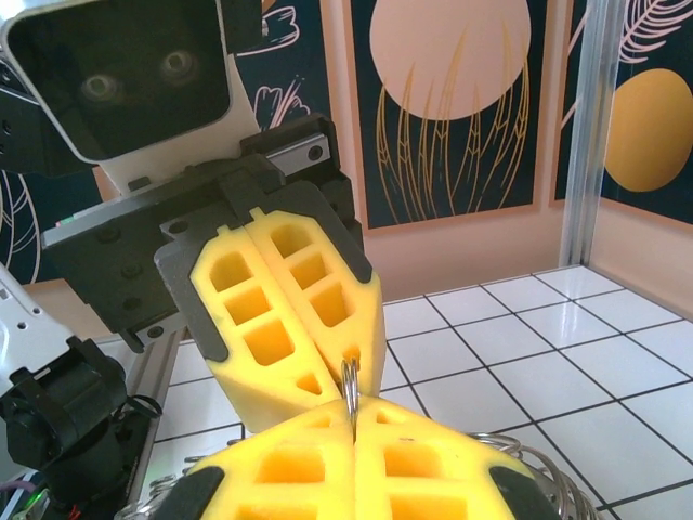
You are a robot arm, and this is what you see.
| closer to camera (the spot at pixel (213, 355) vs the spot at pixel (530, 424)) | spot at pixel (213, 355) |
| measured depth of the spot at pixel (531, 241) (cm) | 79.2 |
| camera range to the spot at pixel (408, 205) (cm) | 71.6 |
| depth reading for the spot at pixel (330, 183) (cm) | 17.1 |
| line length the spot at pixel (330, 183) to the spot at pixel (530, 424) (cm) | 38.8 |
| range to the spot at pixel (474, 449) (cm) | 6.8 |
